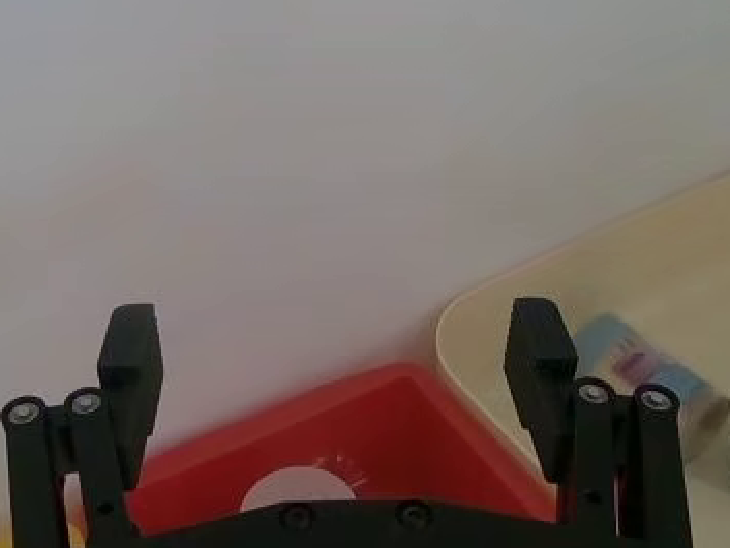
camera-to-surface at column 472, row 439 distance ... 38.5 centimetres.
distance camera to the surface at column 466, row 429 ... 39.1 centimetres.
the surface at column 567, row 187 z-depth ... 46.7 centimetres.
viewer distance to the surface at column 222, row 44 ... 28.7 centimetres.
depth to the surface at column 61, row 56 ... 25.5 centimetres.
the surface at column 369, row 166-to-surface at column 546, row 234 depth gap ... 11.6 centimetres.
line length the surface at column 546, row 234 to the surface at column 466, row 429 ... 14.3 centimetres.
